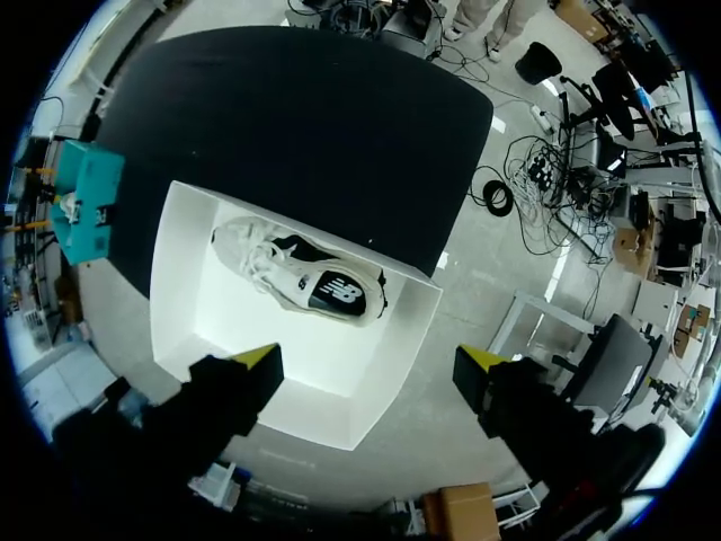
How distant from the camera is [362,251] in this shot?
29.6cm

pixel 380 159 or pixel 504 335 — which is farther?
pixel 504 335

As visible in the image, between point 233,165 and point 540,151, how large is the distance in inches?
64.13

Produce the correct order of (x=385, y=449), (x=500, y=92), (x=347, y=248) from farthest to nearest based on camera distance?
(x=385, y=449), (x=500, y=92), (x=347, y=248)

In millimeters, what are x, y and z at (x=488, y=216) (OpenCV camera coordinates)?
(673, -265, 1162)

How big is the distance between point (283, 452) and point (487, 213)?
90.81 inches

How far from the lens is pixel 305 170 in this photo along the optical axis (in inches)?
14.35

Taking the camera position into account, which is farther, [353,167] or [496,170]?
[496,170]

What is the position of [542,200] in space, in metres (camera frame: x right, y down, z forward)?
(1.100, -0.406, 1.136)

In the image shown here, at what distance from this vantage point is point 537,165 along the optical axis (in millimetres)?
1067

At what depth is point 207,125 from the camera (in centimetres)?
33.6

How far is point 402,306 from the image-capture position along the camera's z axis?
1.204 ft

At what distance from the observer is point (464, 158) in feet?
1.21

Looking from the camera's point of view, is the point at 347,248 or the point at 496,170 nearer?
the point at 347,248

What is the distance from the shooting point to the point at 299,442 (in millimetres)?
1407

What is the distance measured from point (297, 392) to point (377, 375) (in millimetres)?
164

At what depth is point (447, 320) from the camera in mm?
1257

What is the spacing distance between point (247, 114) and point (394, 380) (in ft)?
1.68

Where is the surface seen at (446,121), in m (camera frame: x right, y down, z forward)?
(0.147, -0.261, 0.355)

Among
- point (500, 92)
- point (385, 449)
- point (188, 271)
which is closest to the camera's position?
point (188, 271)

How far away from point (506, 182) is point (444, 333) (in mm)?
943

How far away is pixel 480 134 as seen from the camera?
1.179ft

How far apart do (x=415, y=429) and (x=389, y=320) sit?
5.008 ft
